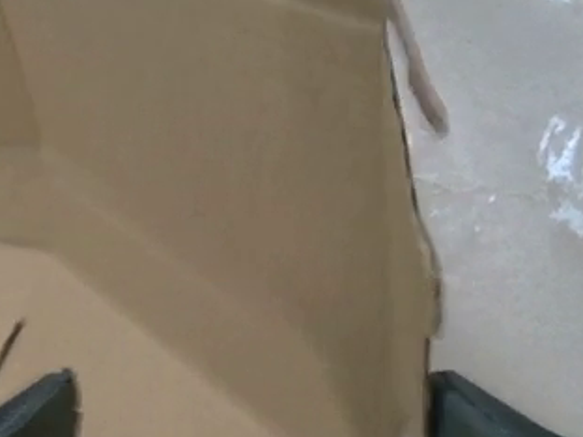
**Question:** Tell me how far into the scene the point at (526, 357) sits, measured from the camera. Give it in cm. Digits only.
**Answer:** 27.1

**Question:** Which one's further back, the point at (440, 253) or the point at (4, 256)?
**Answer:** point at (4, 256)

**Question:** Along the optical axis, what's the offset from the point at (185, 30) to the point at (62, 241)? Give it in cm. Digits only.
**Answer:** 12.7

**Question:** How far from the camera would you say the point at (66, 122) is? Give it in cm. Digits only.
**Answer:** 27.2

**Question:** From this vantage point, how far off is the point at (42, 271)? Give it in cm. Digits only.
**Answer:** 33.0

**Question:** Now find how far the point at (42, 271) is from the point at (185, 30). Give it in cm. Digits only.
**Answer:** 17.0

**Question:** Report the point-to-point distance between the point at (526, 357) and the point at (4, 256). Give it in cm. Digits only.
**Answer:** 21.3

